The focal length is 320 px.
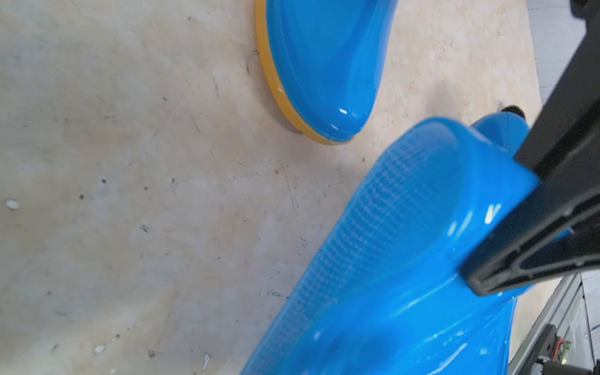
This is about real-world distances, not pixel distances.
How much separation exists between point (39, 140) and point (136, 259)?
5.8 centimetres

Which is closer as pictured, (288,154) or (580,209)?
(580,209)

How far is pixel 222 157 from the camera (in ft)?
0.607

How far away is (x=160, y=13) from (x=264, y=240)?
12.3cm

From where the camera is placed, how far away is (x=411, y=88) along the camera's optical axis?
29.9cm

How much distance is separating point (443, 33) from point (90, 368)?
15.37 inches

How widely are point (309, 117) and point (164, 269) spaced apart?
0.353 feet

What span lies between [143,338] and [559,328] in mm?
604

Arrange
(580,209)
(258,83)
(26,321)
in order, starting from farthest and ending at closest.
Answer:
(258,83)
(26,321)
(580,209)

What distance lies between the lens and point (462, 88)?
1.180ft

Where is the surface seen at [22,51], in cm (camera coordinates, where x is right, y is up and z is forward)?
(-10.8, 4.9, 14.2)

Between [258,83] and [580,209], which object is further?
[258,83]

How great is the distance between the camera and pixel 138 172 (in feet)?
0.526

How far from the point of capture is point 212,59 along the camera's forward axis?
7.42 inches

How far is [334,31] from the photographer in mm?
184

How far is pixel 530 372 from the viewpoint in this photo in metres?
0.372

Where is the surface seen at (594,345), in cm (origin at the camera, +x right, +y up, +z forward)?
(59.8, -29.8, 56.9)

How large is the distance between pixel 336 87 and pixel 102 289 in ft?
0.486

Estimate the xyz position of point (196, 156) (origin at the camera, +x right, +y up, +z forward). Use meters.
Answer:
(-0.053, 0.014, 0.177)

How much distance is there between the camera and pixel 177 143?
0.172 metres

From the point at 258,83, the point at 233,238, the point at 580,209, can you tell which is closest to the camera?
the point at 580,209

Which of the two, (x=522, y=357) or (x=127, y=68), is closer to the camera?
(x=127, y=68)

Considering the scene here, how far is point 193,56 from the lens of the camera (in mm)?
182
